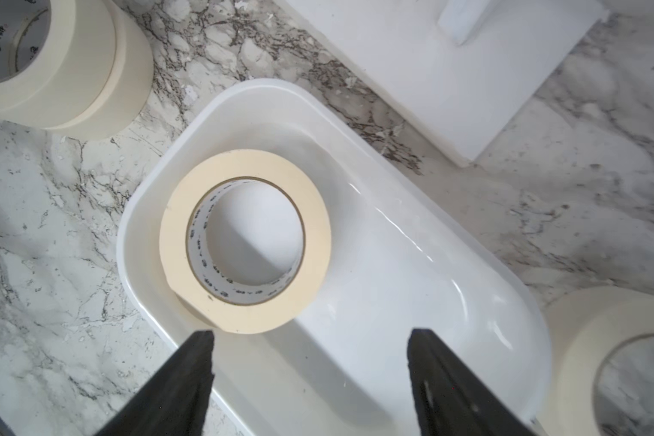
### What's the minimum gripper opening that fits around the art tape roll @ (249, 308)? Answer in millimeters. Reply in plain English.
108 millimetres or so.

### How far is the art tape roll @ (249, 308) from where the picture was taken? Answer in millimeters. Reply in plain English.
Close to 178 millimetres.

